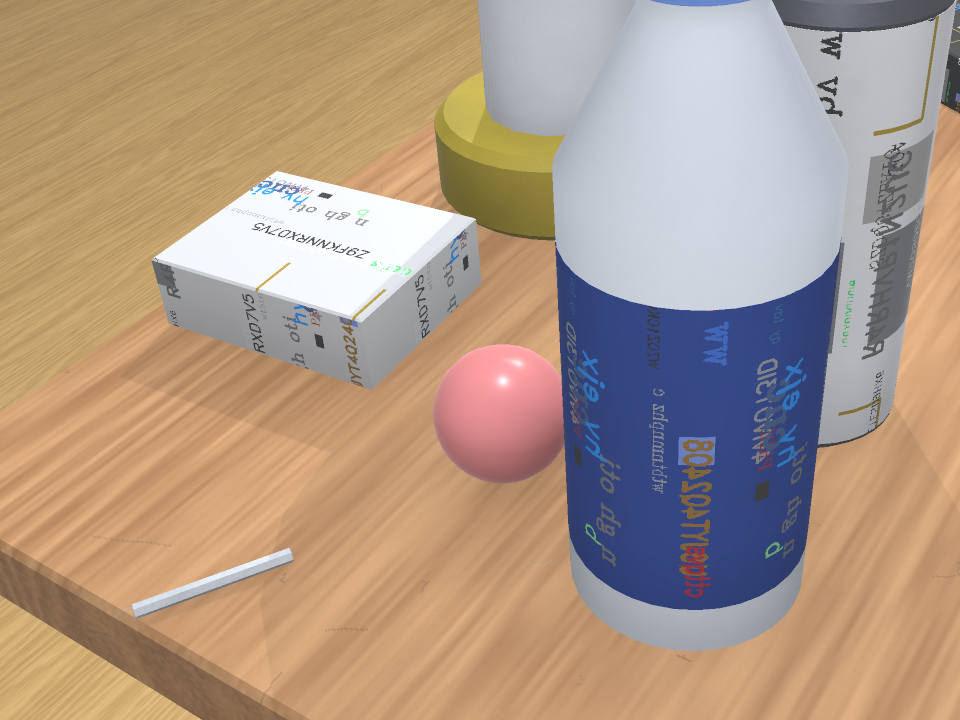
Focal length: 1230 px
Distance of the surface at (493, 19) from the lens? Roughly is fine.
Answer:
18 inches.
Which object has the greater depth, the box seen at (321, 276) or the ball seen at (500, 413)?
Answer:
The box.
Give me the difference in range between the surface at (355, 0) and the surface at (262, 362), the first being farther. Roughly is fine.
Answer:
95 inches.
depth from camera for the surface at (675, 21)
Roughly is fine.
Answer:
9 inches.
